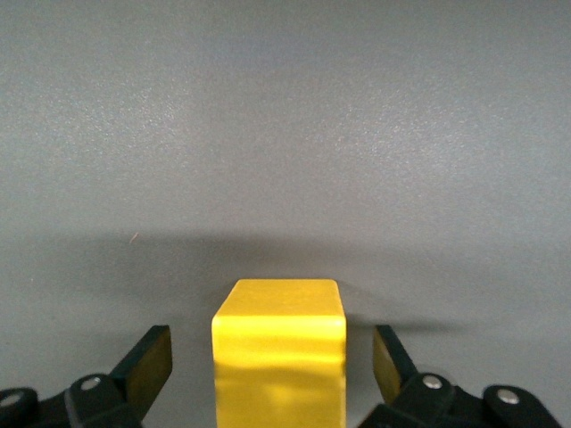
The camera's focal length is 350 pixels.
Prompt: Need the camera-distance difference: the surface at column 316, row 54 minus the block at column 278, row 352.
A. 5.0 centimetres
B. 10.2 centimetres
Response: A

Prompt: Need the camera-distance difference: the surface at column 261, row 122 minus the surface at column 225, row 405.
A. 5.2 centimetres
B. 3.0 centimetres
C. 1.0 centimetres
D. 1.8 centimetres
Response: A

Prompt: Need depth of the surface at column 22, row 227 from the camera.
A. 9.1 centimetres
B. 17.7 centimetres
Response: B

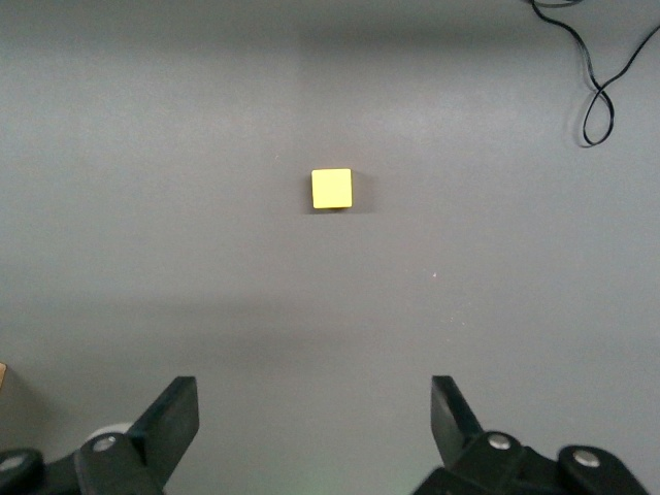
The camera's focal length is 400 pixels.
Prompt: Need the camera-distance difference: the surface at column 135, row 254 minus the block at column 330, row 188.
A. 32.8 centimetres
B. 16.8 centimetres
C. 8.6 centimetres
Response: C

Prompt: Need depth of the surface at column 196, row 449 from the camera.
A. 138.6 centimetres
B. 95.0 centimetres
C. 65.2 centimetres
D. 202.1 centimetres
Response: C

